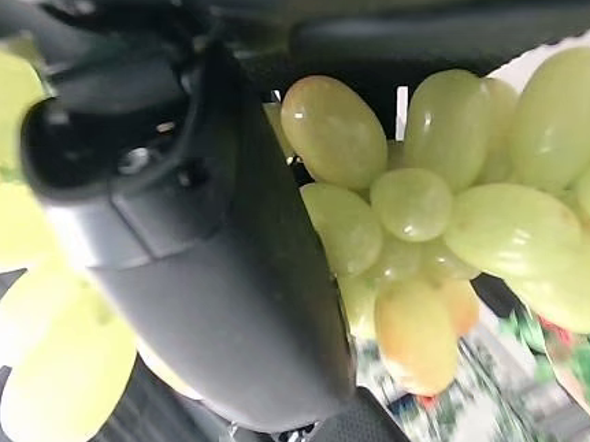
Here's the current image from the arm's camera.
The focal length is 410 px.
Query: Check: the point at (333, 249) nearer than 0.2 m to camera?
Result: yes
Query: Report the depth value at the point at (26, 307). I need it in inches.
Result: 4.1
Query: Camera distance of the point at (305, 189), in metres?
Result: 0.100
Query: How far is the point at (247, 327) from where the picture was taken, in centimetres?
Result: 6.8
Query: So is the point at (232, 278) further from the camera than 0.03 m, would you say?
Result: yes
